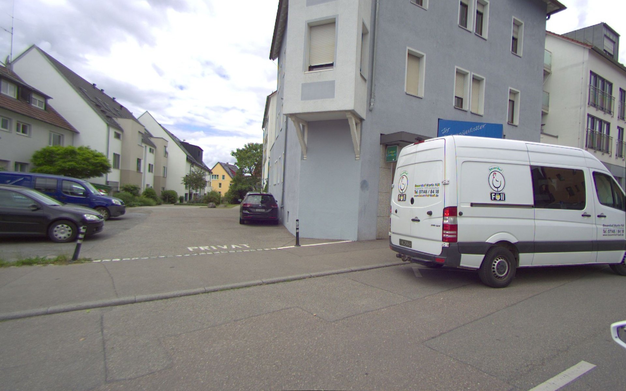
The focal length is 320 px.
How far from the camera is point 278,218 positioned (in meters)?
16.9

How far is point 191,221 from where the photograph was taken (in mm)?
14238

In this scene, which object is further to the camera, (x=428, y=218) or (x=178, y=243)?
(x=178, y=243)

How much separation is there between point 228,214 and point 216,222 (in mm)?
3997

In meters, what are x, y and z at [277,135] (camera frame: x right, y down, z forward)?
(-2.35, -3.70, 19.92)

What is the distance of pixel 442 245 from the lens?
5399mm

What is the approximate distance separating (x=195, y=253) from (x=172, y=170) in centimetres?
4782

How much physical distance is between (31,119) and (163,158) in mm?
22514

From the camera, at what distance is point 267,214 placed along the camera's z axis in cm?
1425

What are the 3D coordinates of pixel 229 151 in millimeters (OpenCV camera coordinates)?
(-14912, -7654, 55339)

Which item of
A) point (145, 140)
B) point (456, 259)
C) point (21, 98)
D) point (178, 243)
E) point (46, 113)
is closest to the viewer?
point (456, 259)

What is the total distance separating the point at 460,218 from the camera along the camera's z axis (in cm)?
540

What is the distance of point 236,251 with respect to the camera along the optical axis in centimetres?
803

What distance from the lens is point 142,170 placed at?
1603 inches

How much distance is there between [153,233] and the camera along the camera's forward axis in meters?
10.6

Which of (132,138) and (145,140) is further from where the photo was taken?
(145,140)

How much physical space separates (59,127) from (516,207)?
3355 cm

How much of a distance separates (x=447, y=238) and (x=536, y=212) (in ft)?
6.46

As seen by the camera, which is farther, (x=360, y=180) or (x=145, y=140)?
(x=145, y=140)

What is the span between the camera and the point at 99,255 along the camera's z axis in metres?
7.16

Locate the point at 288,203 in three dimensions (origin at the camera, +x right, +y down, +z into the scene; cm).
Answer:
(-112, 23, 1328)

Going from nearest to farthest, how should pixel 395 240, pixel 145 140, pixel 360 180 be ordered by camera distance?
pixel 395 240, pixel 360 180, pixel 145 140

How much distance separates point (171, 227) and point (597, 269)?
1261cm
